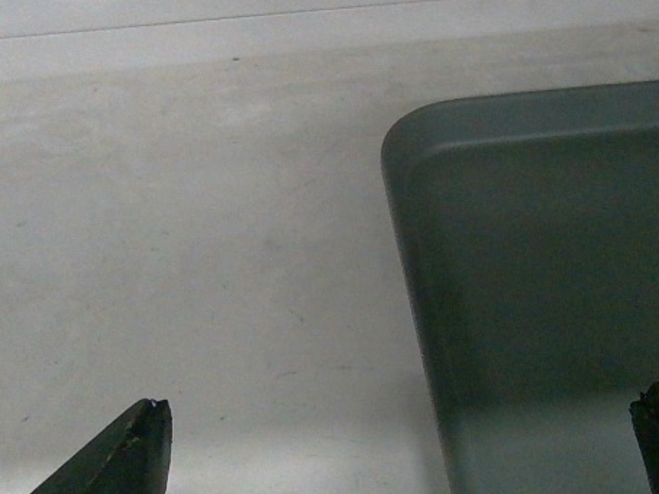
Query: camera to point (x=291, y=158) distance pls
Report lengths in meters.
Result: 0.244 m.
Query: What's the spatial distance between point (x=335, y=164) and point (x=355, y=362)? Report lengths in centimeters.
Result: 9.7 cm.
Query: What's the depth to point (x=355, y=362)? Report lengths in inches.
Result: 6.7 in.
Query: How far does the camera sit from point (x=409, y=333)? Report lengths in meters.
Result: 0.177 m.
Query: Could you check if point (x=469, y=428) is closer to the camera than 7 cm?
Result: No.
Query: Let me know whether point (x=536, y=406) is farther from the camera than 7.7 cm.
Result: Yes.
